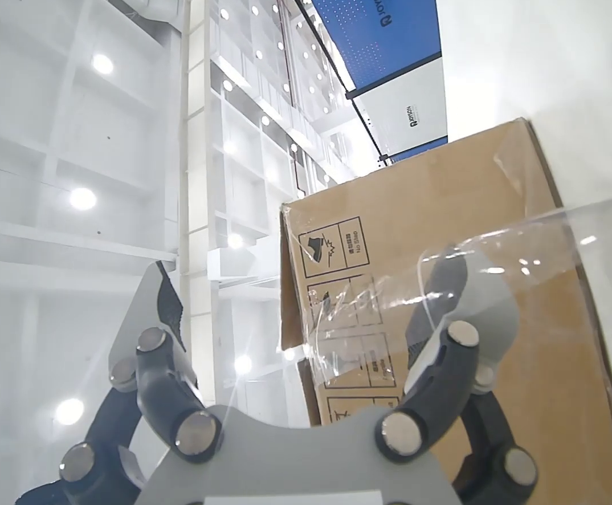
> What depth does the camera see the spot at pixel (x=544, y=284) at? In centimeters, please.
12.5 centimetres
> Which has the larger depth value, the spot at pixel (x=562, y=340) or the spot at pixel (x=401, y=65)?
the spot at pixel (x=401, y=65)
> I need to know: is the spot at pixel (x=457, y=183) over 30 centimetres from the camera?
no
> Depth of the spot at pixel (x=605, y=253) from the viewer? In centimeters, please.
9.9 centimetres
